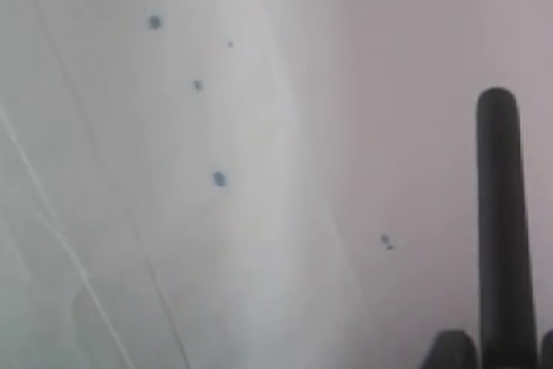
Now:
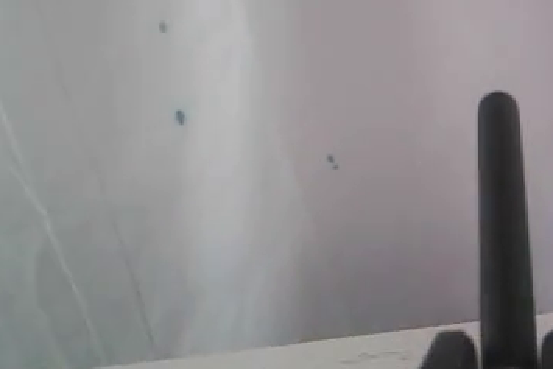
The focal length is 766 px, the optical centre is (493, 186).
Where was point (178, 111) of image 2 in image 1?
[216, 172]
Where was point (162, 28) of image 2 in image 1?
[196, 86]
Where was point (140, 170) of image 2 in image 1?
[178, 228]
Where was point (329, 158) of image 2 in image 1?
[383, 237]
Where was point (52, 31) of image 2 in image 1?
[74, 82]
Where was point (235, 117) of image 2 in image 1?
[279, 184]
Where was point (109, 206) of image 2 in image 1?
[146, 260]
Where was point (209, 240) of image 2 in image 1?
[253, 303]
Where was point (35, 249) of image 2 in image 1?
[70, 296]
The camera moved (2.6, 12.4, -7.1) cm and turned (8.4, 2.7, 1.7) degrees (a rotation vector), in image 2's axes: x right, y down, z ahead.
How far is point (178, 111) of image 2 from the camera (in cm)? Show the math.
Same point in image 1: (216, 172)
Lens distortion: small
Corrected for the turn = (216, 172) rotated by (-8.4, -2.7, -1.7) degrees = (173, 295)
Disparity in y = 295 - 111 = 184 px
Pixels from centre = 295 - 186 = 109 px
Depth = (focal length * move down - pixels from centre * move ahead) / disparity = (766 * 12.4 - 109 * (-7.1)) / 184 = (9498.4 - (-773.9)) / 184 = 10272.3 / 184 = 55.8 cm
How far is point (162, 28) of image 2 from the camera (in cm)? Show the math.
Same point in image 1: (196, 86)
Lens distortion: small
Corrected for the turn = (196, 86) rotated by (-8.4, -2.7, -1.7) degrees = (155, 208)
Disparity in y = 208 - 28 = 180 px
Pixels from centre = 208 - 186 = 22 px
Depth = (focal length * move down - pixels from centre * move ahead) / disparity = (766 * 12.4 - 22 * (-7.1)) / 180 = (9498.4 - (-156.2)) / 180 = 9654.6 / 180 = 53.6 cm
